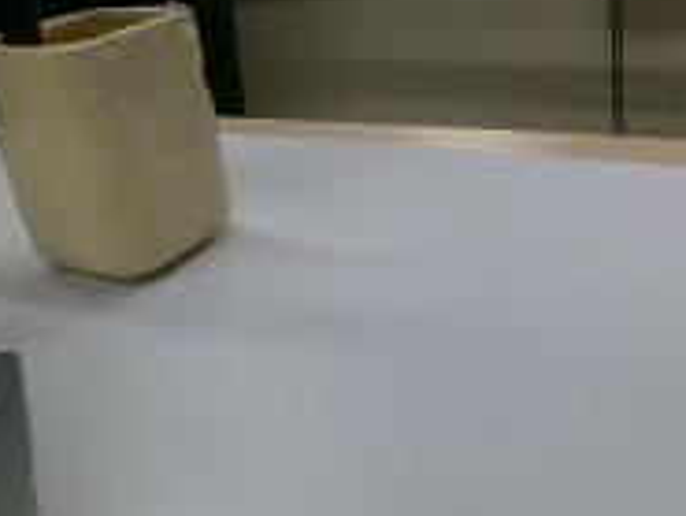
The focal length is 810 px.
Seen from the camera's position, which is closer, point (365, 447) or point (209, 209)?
point (365, 447)

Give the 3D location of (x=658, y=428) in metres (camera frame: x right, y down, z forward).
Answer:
(0.094, 0.051, 0.236)

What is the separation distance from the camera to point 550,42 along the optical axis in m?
1.479

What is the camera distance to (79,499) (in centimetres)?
24.2

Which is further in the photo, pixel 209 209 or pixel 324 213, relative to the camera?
pixel 324 213

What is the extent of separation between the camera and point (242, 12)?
1756 millimetres

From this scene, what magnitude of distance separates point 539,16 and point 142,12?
47.49 inches

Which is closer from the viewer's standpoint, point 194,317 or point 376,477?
point 376,477

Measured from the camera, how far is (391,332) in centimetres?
30.7

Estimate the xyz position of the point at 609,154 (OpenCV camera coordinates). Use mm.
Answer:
(162, -63, 496)

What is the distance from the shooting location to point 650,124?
57.81 inches

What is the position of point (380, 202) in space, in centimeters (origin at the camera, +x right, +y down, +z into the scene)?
(1.9, -2.8, 42.7)

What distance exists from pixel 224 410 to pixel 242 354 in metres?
0.036

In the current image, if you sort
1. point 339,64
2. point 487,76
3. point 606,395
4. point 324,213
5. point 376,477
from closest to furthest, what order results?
1. point 376,477
2. point 606,395
3. point 324,213
4. point 487,76
5. point 339,64

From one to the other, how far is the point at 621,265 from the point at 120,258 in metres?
0.217

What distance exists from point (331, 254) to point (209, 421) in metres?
0.128

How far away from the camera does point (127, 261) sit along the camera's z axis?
366 mm

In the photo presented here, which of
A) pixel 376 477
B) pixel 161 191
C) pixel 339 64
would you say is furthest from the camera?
pixel 339 64

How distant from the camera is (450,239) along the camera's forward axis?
375mm

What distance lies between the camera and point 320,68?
1727 mm

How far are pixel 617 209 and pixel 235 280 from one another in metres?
0.180

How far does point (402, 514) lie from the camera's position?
218mm

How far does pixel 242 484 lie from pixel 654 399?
13.0 centimetres
